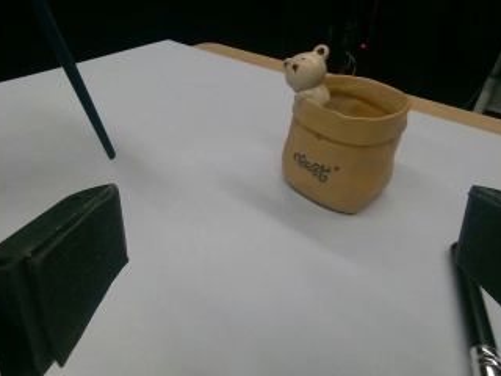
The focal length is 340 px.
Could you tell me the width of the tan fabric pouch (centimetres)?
7cm
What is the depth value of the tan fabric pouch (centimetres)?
21cm
